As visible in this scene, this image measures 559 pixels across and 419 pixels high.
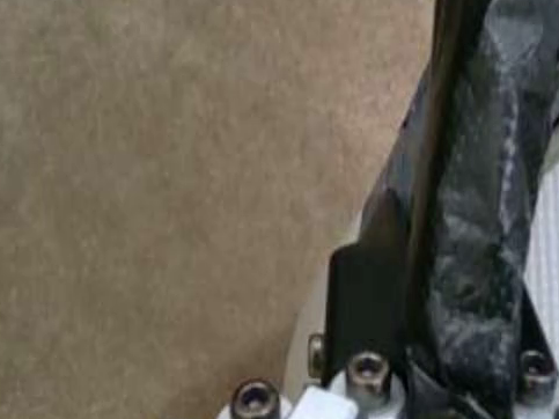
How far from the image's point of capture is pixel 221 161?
0.49 m

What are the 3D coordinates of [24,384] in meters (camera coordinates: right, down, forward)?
(-0.169, 0.089, 0.407)

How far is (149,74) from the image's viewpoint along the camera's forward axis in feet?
1.66

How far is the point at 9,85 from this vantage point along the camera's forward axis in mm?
474

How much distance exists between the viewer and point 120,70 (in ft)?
1.64

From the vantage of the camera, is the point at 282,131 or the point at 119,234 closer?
the point at 119,234

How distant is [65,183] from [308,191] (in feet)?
0.63

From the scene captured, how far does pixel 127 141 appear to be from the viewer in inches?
18.91

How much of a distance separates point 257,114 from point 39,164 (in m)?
0.17

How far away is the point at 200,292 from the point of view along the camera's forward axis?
454 millimetres

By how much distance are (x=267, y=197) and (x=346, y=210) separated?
0.232ft

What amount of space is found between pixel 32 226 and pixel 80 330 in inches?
2.71

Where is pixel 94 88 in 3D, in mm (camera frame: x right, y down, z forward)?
(-147, -73, 489)

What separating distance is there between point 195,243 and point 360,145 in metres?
0.17

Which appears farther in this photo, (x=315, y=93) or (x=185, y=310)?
(x=315, y=93)

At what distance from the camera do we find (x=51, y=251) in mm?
440

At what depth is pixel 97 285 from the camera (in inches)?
17.29

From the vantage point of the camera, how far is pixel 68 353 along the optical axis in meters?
0.42

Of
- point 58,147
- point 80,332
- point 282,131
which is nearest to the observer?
point 80,332

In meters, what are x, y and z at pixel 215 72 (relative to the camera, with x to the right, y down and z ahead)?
(-0.054, -0.091, 0.520)

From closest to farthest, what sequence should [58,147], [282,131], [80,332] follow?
[80,332] → [58,147] → [282,131]

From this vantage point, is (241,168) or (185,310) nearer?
(185,310)

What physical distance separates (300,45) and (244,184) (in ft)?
0.42
